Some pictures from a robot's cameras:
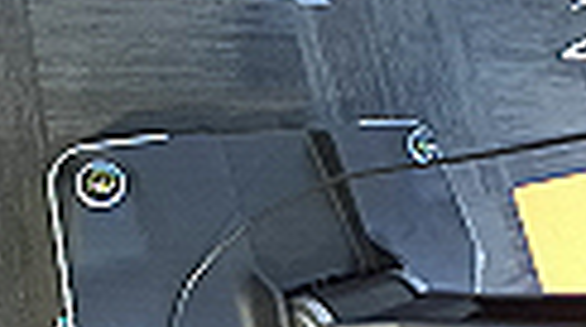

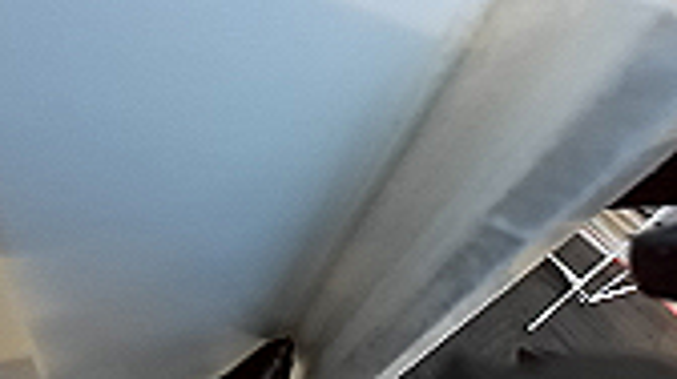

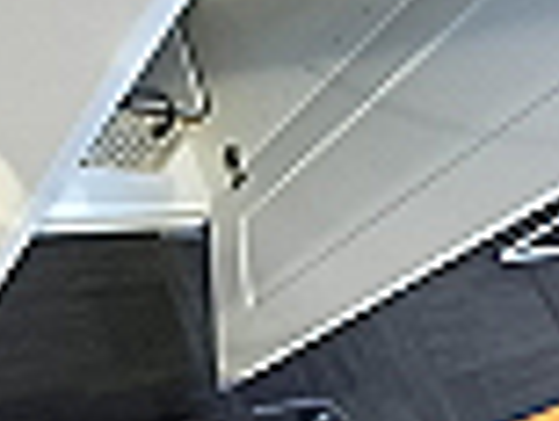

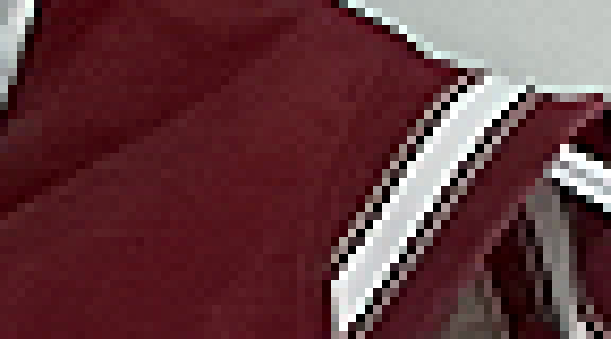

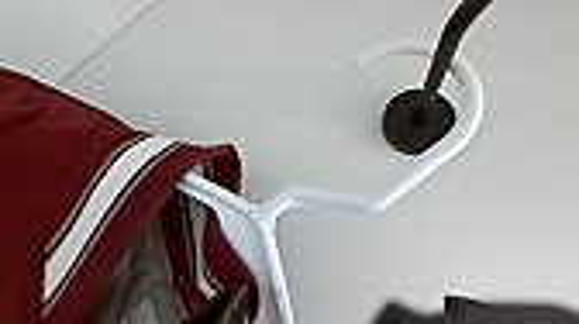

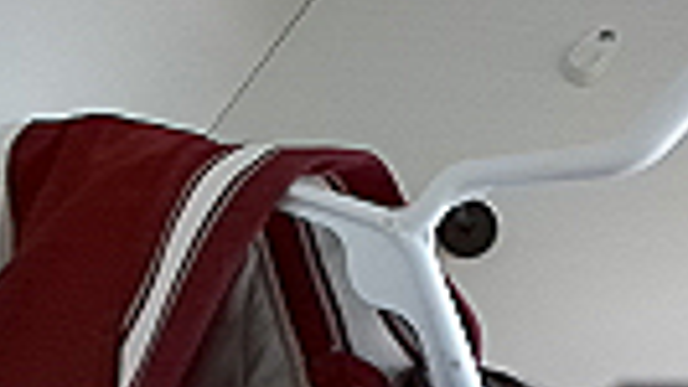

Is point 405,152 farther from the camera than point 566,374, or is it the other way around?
point 405,152
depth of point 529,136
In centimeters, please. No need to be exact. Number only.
34
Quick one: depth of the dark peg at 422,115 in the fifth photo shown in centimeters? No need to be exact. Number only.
18
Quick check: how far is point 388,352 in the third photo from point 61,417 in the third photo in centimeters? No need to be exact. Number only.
79
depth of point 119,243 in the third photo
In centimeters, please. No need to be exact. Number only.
123
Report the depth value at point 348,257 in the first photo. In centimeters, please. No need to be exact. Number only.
65
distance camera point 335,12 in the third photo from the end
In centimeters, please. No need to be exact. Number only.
25
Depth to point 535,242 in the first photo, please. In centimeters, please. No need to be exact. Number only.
130
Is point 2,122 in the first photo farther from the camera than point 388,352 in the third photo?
No.
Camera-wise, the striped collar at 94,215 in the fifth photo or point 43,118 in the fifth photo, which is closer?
striped collar at 94,215 in the fifth photo
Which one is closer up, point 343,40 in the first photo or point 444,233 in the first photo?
point 444,233 in the first photo
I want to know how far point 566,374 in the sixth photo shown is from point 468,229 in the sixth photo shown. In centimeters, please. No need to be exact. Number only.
11
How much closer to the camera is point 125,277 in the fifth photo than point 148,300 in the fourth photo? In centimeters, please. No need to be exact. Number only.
6
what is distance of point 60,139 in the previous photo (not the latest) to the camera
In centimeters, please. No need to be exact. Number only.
16
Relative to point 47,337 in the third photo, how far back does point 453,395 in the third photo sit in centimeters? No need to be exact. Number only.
52
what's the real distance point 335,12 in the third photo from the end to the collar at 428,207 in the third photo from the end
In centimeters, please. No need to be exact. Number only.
7
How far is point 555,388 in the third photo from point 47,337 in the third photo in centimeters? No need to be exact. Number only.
136
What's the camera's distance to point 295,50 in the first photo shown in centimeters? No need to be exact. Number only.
107
